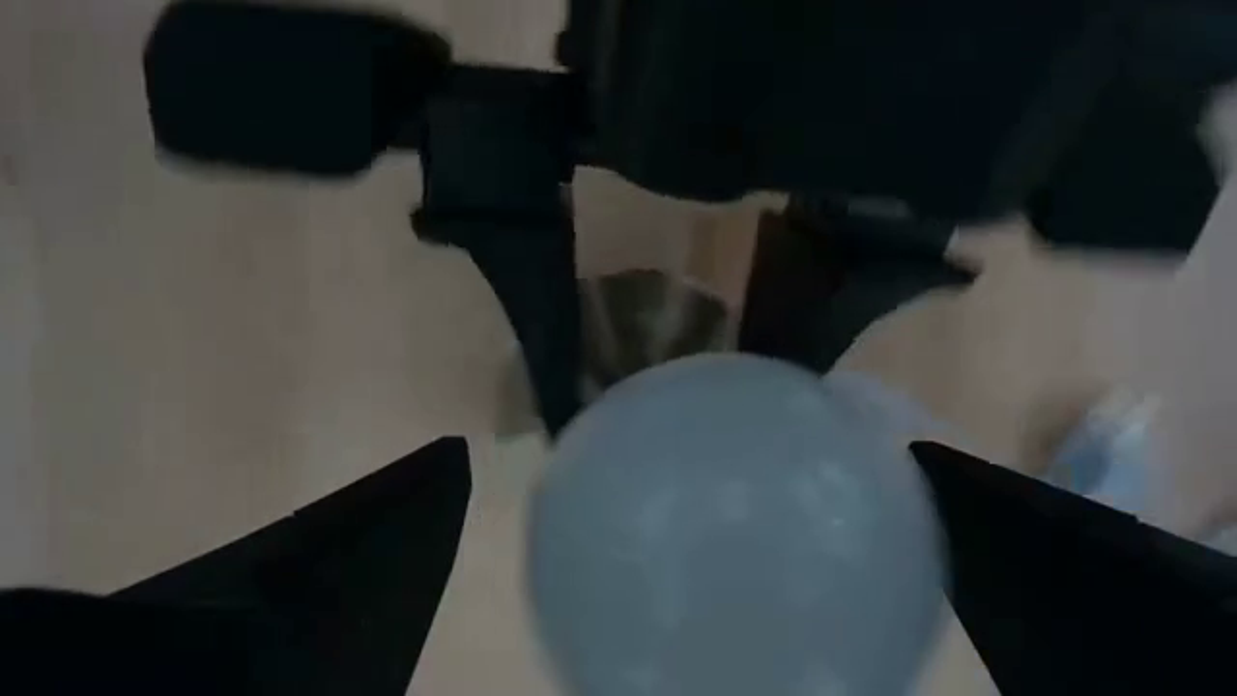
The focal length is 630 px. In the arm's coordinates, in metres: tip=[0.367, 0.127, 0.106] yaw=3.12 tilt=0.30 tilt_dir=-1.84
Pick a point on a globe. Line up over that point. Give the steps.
Globe: at (735, 522)
Going straight down, the gripper lands at: (686, 458)
Offset right in the image ≈ 0.001 m
Offset up in the image ≈ -0.002 m
Image right, in the arm's axes = (cos(yaw), sin(yaw)) = (cos(3.12), sin(3.12)) = (-1.000, 0.022)
Image up, in the arm's axes = (-sin(yaw), cos(yaw)) = (-0.022, -1.000)
Move = offset right × image right + offset up × image up = 0.001 × (-1.000, 0.022) + (-0.002) × (-0.022, -1.000) = (-0.001, 0.002) m
Goal = tip + move = (0.367, 0.127) + (-0.001, 0.002) = (0.366, 0.129) m
Length of the move = √((-0.001)² + 0.002²) = 0.002 m
Lined up to begin with (within 0.02 m)? 0.002 < 0.02, so yes
